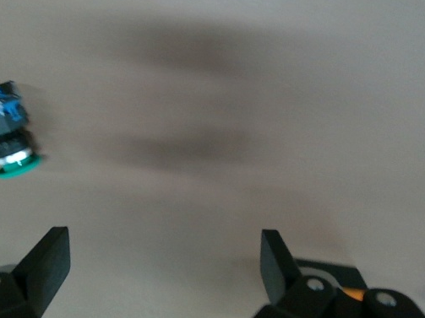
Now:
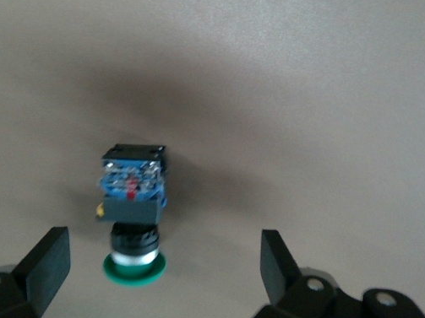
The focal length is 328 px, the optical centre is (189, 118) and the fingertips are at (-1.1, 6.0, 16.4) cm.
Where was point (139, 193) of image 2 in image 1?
out of view
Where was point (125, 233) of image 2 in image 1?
out of view
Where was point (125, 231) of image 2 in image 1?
out of view
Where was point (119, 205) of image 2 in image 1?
out of view
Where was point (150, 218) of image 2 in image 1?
[7, 128]
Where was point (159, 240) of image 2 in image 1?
[29, 144]
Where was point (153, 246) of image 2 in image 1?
[19, 148]
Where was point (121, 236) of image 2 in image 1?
out of view
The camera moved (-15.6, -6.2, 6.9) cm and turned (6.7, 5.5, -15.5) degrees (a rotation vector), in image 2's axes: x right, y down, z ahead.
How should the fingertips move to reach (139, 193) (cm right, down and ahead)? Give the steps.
Match in image 1: out of view, so can't triangulate
Depth by eye ≈ 17.9 cm
Right of the camera = (x − centre x) × depth / focal length = (139 − 189) × 17.9 / 328 = -2.7 cm
Down from the camera = (y − centre y) × depth / focal length = (193 − 118) × 17.9 / 328 = 4.1 cm
Offset = (right, down, depth) − fingertips = (-2.7, 4.1, 17.9) − (-1.1, 6.0, 16.4) = (-1.6, -1.9, 1.5) cm
Is that point where the fingertips would close? no
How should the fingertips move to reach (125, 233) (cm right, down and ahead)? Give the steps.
Match in image 1: out of view, so can't triangulate
Depth by eye ≈ 18.6 cm
Right of the camera = (x − centre x) × depth / focal length = (125 − 189) × 18.6 / 328 = -3.6 cm
Down from the camera = (y − centre y) × depth / focal length = (233 − 118) × 18.6 / 328 = 6.5 cm
Offset = (right, down, depth) − fingertips = (-3.6, 6.5, 18.6) − (-1.1, 6.0, 16.4) = (-2.5, 0.5, 2.2) cm
Is that point where the fingertips would close? no
